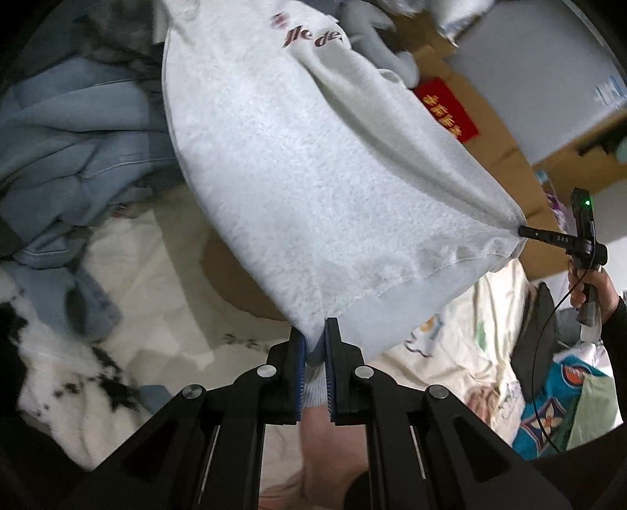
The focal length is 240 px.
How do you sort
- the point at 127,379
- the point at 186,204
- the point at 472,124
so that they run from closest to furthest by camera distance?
1. the point at 127,379
2. the point at 186,204
3. the point at 472,124

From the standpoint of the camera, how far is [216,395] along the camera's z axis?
6.5 centimetres

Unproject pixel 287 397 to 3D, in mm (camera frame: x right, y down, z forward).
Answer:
(-8, 43, 69)

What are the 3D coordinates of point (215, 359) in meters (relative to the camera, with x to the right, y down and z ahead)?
(-0.118, 0.116, 0.260)

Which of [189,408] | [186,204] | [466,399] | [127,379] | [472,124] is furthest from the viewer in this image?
[472,124]

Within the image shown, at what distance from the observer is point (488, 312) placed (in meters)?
0.472

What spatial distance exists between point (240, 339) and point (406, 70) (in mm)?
760

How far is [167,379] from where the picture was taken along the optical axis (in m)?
0.227

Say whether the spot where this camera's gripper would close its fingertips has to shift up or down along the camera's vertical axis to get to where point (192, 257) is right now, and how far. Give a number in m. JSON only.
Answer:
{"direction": "up", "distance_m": 0.043}

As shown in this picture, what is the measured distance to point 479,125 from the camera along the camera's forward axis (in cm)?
52.6

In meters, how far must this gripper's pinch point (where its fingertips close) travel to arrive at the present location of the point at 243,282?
0.185

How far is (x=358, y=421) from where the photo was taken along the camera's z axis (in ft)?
0.215

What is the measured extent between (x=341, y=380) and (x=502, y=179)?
34.40 inches

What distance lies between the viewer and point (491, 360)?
1.423ft

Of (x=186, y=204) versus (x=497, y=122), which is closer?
(x=186, y=204)

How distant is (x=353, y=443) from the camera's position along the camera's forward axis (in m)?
0.277

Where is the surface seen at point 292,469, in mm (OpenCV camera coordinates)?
(-28, 281, 242)

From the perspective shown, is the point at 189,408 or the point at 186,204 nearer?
the point at 189,408

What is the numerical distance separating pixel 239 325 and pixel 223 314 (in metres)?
0.024

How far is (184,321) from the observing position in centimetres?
25.5

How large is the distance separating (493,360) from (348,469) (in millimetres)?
439

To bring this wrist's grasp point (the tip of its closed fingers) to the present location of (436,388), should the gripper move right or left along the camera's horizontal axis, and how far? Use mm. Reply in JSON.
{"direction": "right", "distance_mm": 41}

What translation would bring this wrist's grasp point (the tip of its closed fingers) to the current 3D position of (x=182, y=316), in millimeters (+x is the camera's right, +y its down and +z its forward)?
(-156, 28, 124)

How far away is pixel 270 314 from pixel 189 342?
0.110m

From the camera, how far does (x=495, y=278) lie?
0.517 metres

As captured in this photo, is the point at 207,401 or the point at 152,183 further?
the point at 152,183

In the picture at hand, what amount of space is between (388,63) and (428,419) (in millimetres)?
741
